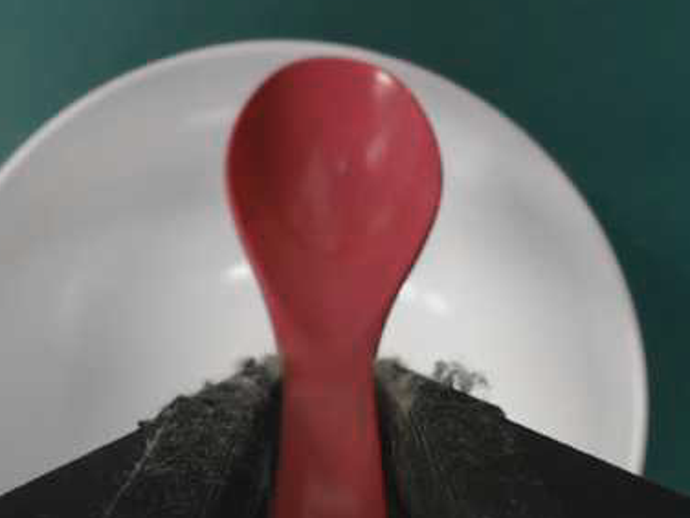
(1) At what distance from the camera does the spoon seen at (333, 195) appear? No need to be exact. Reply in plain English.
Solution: The range from the camera to the spoon seen at (333, 195) is 17 cm.
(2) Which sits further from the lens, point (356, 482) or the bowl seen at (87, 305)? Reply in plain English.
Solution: Comparing point (356, 482) and the bowl seen at (87, 305), the more distant object is the bowl seen at (87, 305).
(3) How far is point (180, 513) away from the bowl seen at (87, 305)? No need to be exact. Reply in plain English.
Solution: Point (180, 513) and the bowl seen at (87, 305) are 20 cm apart.
